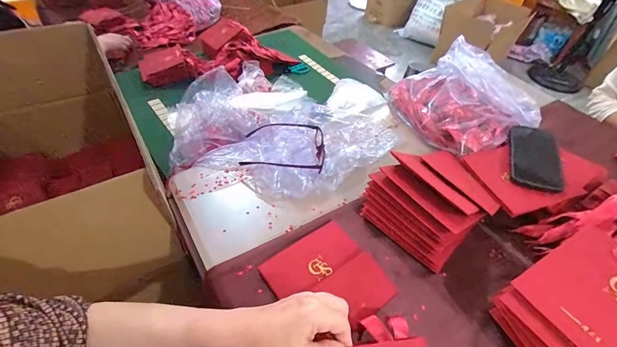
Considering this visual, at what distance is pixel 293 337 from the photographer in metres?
0.296

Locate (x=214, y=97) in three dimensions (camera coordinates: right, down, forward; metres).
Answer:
(-0.203, -0.165, 0.685)

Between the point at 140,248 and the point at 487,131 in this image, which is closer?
the point at 140,248

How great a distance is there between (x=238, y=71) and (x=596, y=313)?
119.3 cm

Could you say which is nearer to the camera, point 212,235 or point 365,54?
point 212,235

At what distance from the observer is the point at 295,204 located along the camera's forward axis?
20.95 inches

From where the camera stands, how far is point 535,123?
0.637 meters

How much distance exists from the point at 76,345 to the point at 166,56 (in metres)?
1.149

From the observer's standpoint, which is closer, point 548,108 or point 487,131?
point 487,131

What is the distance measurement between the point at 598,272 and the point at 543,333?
3.86 inches

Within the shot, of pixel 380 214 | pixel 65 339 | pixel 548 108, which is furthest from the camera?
pixel 548 108

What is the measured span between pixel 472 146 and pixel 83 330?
64.2 cm

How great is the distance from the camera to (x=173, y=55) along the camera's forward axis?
3.914 ft

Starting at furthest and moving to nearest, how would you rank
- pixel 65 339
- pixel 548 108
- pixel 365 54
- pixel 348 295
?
pixel 365 54 → pixel 548 108 → pixel 348 295 → pixel 65 339

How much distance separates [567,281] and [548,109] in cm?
59.1

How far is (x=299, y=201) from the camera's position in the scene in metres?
0.530

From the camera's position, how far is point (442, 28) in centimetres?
248.6

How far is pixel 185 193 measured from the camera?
0.529 m

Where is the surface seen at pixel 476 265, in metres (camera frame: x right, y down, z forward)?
(0.252, 0.138, 0.475)

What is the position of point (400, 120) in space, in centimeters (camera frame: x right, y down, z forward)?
(20.8, -12.1, 71.2)

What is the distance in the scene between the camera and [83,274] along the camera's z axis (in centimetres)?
49.0

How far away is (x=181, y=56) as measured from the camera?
120.0 centimetres

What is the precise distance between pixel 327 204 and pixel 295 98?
579 millimetres
